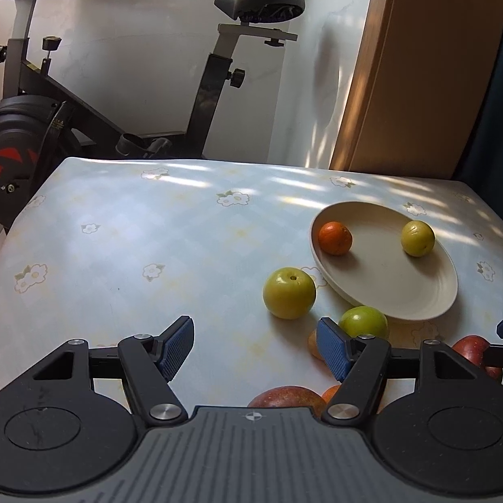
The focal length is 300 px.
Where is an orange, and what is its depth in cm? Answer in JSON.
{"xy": [335, 237], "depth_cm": 32.7}
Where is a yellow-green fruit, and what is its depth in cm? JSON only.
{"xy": [418, 237], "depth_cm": 33.9}
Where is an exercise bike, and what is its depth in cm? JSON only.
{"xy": [18, 148], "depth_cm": 64.7}
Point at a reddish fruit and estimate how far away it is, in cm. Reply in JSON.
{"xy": [283, 396], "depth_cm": 17.0}
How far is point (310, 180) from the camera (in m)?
0.481
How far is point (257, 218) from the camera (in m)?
0.386
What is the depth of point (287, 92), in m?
0.911
